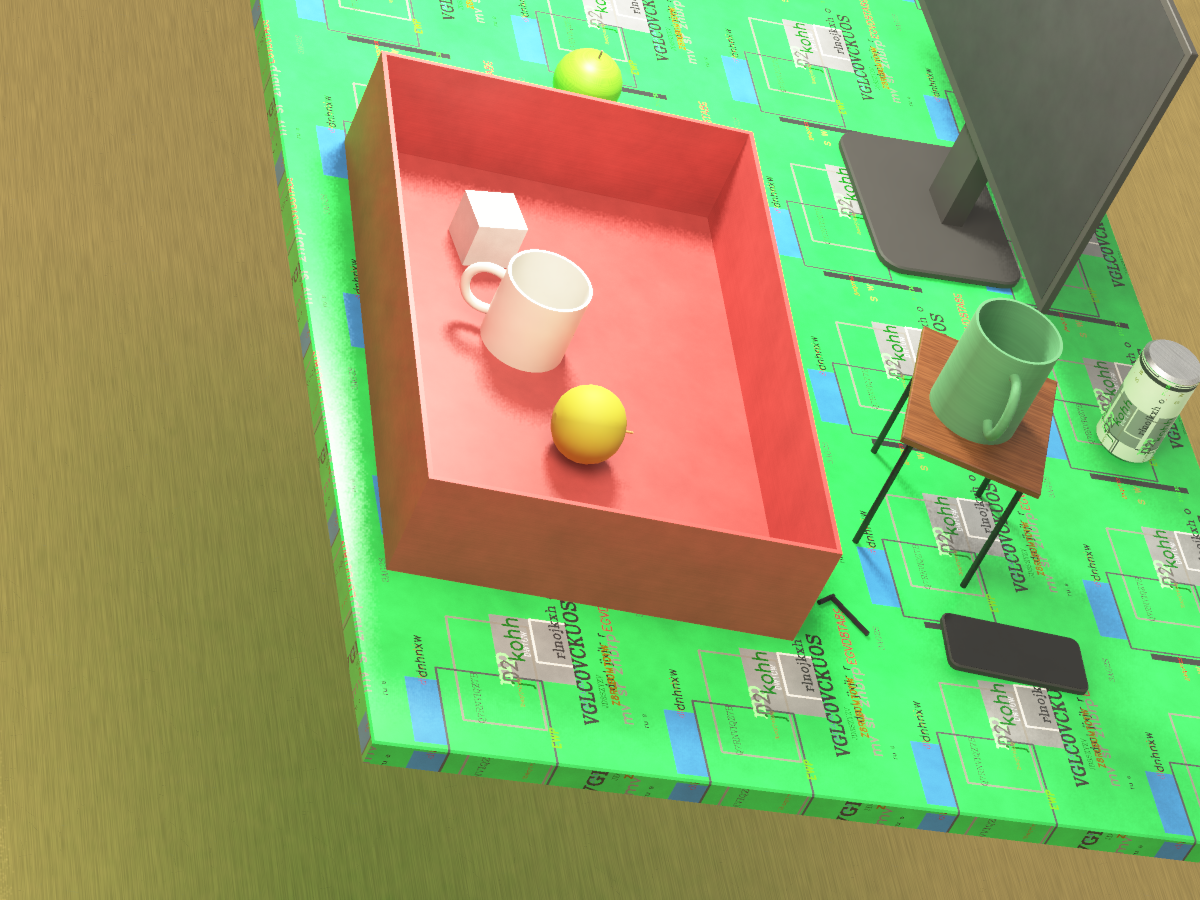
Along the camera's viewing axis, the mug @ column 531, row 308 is 3.73 m out.
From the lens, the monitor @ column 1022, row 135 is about 4.03 m away.
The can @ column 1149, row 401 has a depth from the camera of 3.97 m.
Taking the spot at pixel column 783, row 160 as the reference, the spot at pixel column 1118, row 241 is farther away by 1.40 m.
